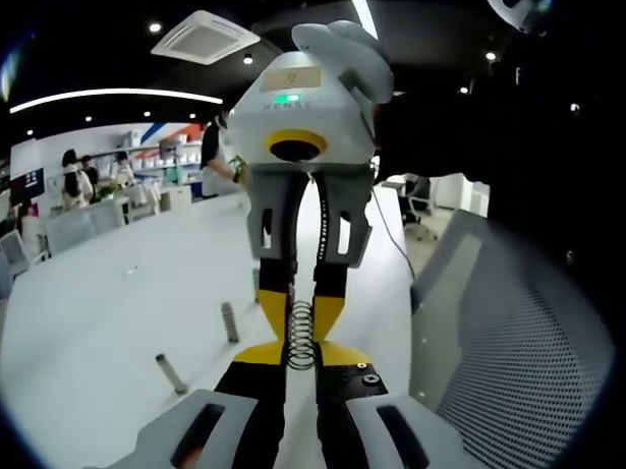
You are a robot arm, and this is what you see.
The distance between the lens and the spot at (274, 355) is 0.085 metres.
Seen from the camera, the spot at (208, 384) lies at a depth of 0.167 metres.
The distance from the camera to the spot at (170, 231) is 0.673 metres.
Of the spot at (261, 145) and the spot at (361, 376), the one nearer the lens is the spot at (361, 376).
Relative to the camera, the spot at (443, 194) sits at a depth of 4.178 metres.
